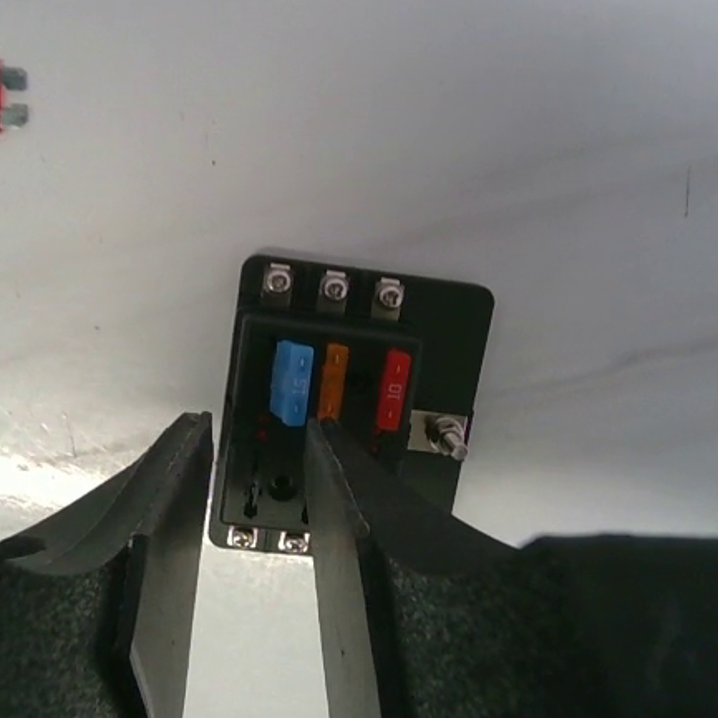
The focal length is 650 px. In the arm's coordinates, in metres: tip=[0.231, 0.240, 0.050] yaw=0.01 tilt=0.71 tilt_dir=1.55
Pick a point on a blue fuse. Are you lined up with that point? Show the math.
Blue fuse: pixel (292, 363)
Spot straight below the gripper: (247, 402)
Error right in the picture ≈ 0.012 m
Error up in the picture ≈ 0.011 m
Picture right, in the arm's axes = (cos(yaw), sin(yaw)) = (cos(0.01), sin(0.01)) = (1.000, 0.010)
Picture up, in the arm's axes = (-sin(yaw), cos(yaw)) = (-0.010, 1.000)
Move = error right × picture right + error up × picture up = 0.012 × (1.000, 0.010) + 0.011 × (-0.010, 1.000) = (0.012, 0.011) m
Goal = tip + move = (0.231, 0.240) + (0.012, 0.011) = (0.243, 0.251) m
Length of the move = √(0.012² + 0.011²) = 0.016 m
Lined up (within 0.02 m)? 0.016 < 0.02, so yes
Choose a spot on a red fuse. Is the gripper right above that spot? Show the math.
Red fuse: pixel (400, 362)
Spot straight below the gripper: (247, 402)
Error right in the picture ≈ 0.041 m
Error up in the picture ≈ 0.011 m
Picture right, in the arm's axes = (cos(yaw), sin(yaw)) = (cos(0.01), sin(0.01)) = (1.000, 0.010)
Picture up, in the arm's axes = (-sin(yaw), cos(yaw)) = (-0.010, 1.000)
Move = error right × picture right + error up × picture up = 0.041 × (1.000, 0.010) + 0.011 × (-0.010, 1.000) = (0.041, 0.011) m
Goal = tip + move = (0.231, 0.240) + (0.041, 0.011) = (0.272, 0.251) m
Length of the move = √(0.041² + 0.011²) = 0.042 m
Lined up (within 0.02 m)? 0.042 ≥ 0.02, so no
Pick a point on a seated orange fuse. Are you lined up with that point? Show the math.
Seated orange fuse: pixel (334, 372)
Spot straight below the gripper: (247, 402)
Error right in the picture ≈ 0.023 m
Error up in the picture ≈ 0.008 m
Picture right, in the arm's axes = (cos(yaw), sin(yaw)) = (cos(0.01), sin(0.01)) = (1.000, 0.010)
Picture up, in the arm's axes = (-sin(yaw), cos(yaw)) = (-0.010, 1.000)
Move = error right × picture right + error up × picture up = 0.023 × (1.000, 0.010) + 0.008 × (-0.010, 1.000) = (0.023, 0.008) m
Goal = tip + move = (0.231, 0.240) + (0.023, 0.008) = (0.254, 0.248) m
Length of the move = √(0.023² + 0.008²) = 0.024 m
Lined up (within 0.02 m)? 0.024 ≥ 0.02, so no
